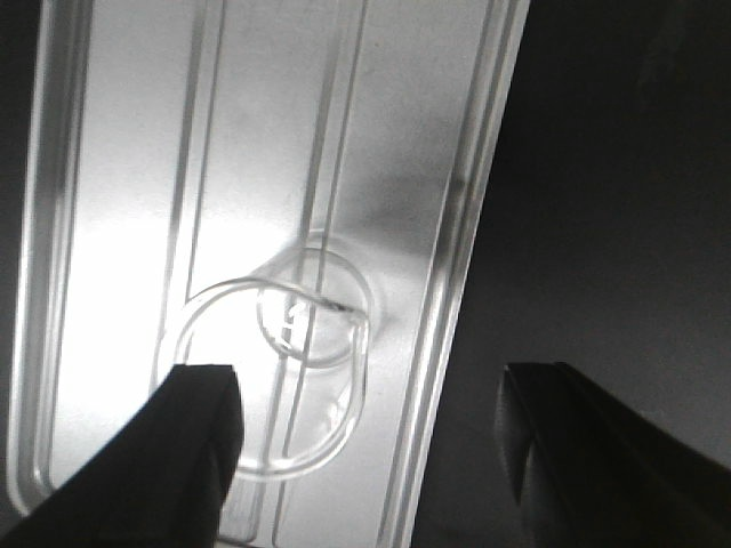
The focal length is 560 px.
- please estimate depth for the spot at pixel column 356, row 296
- Approx. 19.0 centimeters.
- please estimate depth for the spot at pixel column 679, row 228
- Approx. 17.8 centimeters.
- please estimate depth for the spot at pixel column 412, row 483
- Approx. 19.3 centimeters.
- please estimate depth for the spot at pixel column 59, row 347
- Approx. 20.7 centimeters.
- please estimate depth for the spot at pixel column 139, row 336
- Approx. 20.2 centimeters.
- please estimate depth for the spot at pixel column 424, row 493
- Approx. 19.9 centimeters.
